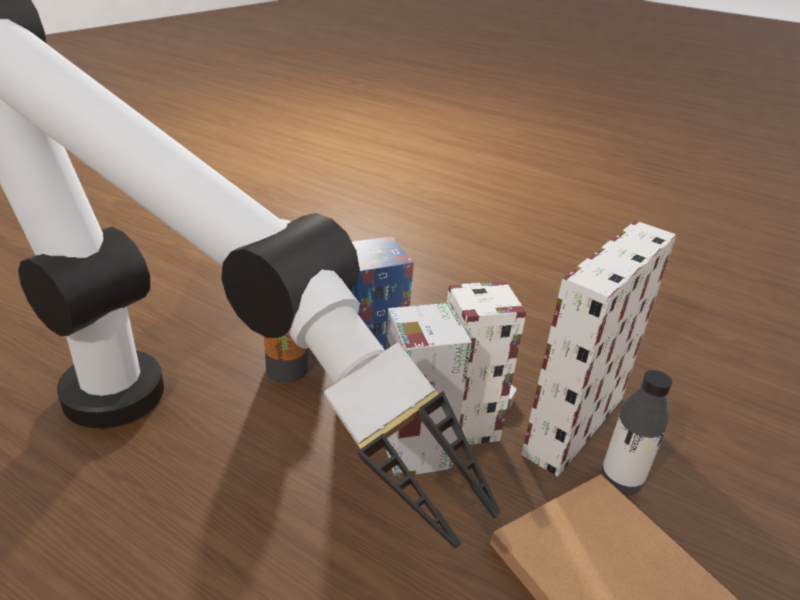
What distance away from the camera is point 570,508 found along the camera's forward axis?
2.370 feet

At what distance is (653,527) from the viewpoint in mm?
708

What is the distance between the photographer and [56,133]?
643mm

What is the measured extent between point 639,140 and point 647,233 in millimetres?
1253

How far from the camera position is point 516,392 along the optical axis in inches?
36.07

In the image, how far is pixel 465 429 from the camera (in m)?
0.807

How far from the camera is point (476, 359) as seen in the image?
74.6 centimetres

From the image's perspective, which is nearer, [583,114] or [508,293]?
[508,293]

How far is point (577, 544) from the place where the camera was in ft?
2.242

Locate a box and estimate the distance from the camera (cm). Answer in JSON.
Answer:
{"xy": [489, 354], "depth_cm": 74.6}

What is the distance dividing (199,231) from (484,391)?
0.376m

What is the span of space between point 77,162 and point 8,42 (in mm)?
945

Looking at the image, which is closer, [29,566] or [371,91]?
[29,566]

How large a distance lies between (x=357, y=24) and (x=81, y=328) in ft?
8.916

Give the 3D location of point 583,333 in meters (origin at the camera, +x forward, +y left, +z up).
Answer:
(0.682, -0.194, -0.035)

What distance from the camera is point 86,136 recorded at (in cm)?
63.1

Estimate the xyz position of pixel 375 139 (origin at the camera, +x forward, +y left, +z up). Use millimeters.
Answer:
(1758, 67, 438)

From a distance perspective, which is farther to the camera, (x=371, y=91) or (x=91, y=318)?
(x=371, y=91)
